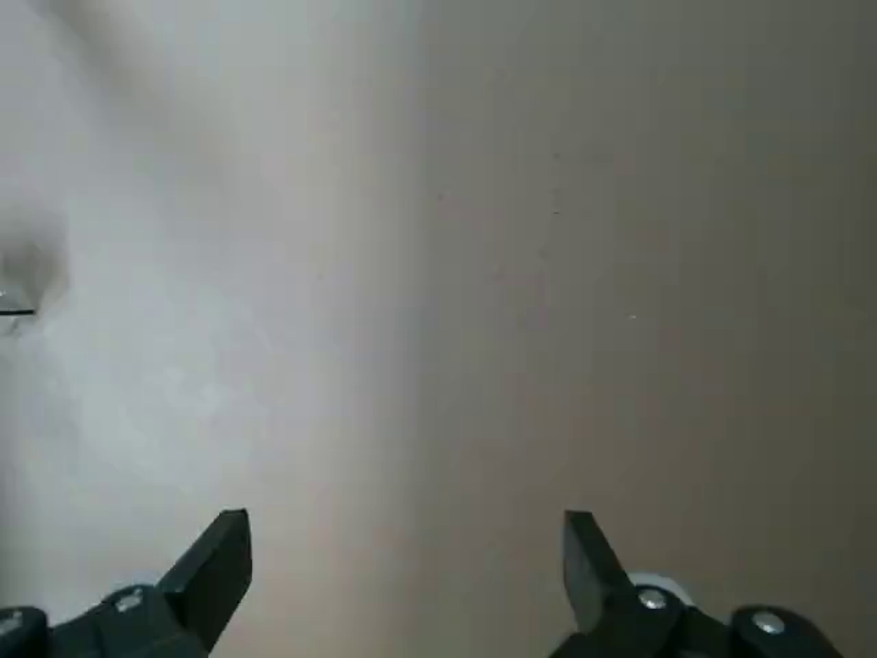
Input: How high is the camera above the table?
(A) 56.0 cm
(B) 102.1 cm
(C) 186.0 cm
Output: (A)
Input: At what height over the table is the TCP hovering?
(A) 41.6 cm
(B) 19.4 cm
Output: (A)
